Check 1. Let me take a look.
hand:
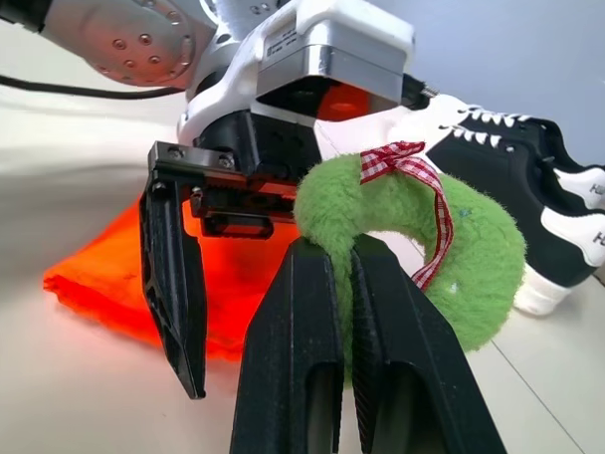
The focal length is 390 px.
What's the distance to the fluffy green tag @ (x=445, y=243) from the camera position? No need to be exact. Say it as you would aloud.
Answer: Nine centimetres
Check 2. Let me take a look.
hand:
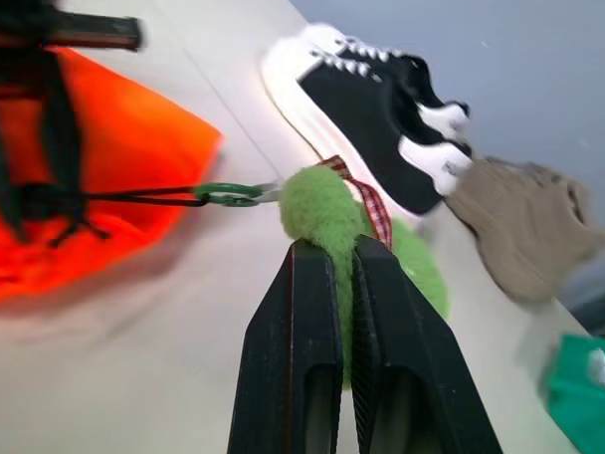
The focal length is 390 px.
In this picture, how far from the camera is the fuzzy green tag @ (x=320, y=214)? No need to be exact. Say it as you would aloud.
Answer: Eight centimetres
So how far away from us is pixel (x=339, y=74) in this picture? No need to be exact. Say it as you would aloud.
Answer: Thirty-eight centimetres
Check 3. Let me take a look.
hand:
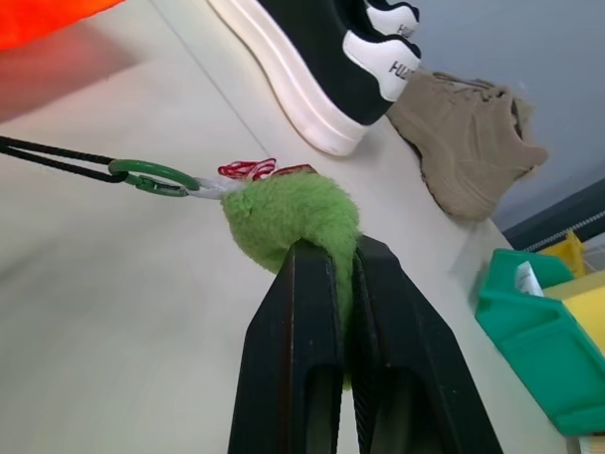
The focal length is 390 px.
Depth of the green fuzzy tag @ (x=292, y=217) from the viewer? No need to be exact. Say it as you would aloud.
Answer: Nine centimetres
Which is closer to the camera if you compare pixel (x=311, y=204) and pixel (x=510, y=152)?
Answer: Pixel (x=311, y=204)
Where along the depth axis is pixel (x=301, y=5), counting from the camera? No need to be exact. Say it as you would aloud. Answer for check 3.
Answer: Thirty-one centimetres
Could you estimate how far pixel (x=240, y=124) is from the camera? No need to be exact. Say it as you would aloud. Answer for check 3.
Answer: Twenty-nine centimetres
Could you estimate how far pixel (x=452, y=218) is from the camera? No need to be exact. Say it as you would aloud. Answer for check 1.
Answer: Ten centimetres
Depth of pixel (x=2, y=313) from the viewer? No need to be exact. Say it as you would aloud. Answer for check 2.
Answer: Fifteen centimetres
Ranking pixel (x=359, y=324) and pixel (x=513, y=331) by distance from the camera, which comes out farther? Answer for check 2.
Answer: Pixel (x=513, y=331)
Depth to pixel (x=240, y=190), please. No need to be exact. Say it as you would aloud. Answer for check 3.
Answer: Ten centimetres
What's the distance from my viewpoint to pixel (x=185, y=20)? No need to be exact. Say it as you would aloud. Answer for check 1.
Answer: Seventeen centimetres
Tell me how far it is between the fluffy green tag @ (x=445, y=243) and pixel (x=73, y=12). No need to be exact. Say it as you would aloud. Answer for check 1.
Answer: Seventeen centimetres
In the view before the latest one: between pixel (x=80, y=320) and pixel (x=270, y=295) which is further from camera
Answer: Pixel (x=80, y=320)
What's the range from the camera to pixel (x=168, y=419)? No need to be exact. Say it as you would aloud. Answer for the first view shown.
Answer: Seventeen centimetres
